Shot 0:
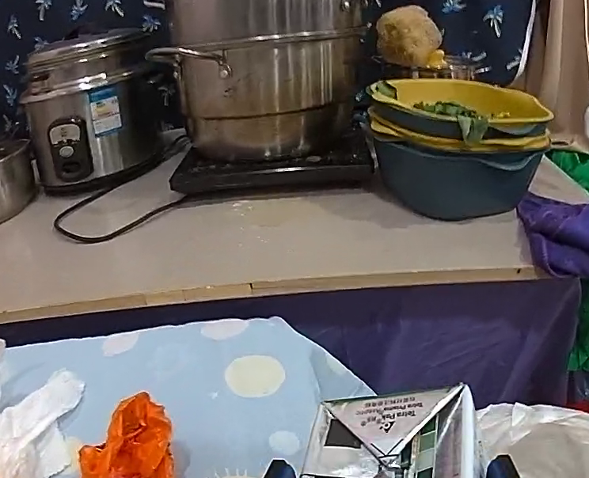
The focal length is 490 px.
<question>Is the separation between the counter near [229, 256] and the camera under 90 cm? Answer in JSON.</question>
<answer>{"answer": true}</answer>
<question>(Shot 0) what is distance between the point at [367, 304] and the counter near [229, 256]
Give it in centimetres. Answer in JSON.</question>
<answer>{"answer_cm": 19.3}</answer>
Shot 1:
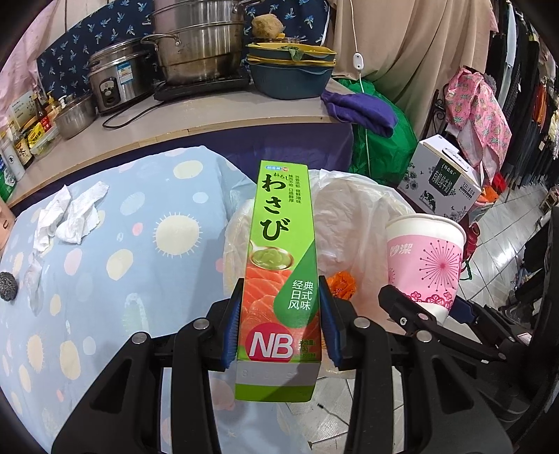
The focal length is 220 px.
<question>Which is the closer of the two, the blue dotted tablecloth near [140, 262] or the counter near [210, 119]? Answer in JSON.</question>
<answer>{"answer": "blue dotted tablecloth"}</answer>
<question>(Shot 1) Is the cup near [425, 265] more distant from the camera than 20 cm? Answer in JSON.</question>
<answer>{"answer": false}</answer>
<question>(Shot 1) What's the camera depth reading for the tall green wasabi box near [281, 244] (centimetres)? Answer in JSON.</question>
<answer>{"answer_cm": 11.9}</answer>
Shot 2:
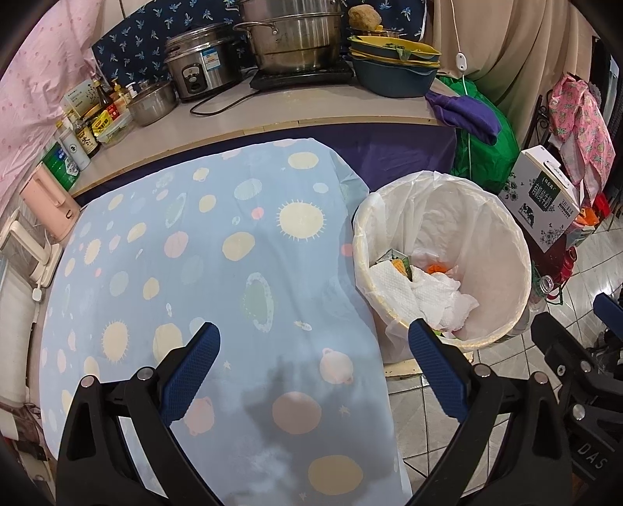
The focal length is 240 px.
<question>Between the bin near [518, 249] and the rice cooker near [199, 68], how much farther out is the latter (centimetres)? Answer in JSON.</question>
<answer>{"answer_cm": 26.7}</answer>
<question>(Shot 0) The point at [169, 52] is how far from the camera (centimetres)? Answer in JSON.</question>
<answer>{"answer_cm": 57.4}</answer>
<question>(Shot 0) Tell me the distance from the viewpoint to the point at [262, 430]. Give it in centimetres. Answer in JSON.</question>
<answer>{"answer_cm": 35.8}</answer>
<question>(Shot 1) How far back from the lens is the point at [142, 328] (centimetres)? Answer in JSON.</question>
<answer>{"answer_cm": 17.6}</answer>
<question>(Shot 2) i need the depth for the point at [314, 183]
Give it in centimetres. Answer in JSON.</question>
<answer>{"answer_cm": 36.3}</answer>
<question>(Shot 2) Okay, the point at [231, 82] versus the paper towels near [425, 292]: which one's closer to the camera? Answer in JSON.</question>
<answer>{"answer": "paper towels near [425, 292]"}</answer>
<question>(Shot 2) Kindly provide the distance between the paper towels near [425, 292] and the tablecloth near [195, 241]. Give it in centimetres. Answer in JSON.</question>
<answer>{"answer_cm": 35.1}</answer>
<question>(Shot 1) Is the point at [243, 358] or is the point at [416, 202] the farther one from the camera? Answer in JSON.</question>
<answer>{"answer": "point at [416, 202]"}</answer>
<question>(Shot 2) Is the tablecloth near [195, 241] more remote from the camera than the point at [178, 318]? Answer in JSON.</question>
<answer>{"answer": true}</answer>
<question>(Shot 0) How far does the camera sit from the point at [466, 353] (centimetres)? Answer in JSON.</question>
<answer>{"answer_cm": 65.1}</answer>
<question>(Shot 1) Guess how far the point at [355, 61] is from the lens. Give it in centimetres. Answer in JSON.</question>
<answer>{"answer_cm": 47.5}</answer>
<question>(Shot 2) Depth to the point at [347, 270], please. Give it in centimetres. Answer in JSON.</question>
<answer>{"answer_cm": 28.2}</answer>
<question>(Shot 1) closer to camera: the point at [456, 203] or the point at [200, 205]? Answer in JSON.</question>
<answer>{"answer": "point at [200, 205]"}</answer>
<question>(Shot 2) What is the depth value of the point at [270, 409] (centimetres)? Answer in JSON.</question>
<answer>{"answer_cm": 20.0}</answer>
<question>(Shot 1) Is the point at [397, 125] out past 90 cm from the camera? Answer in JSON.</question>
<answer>{"answer": false}</answer>
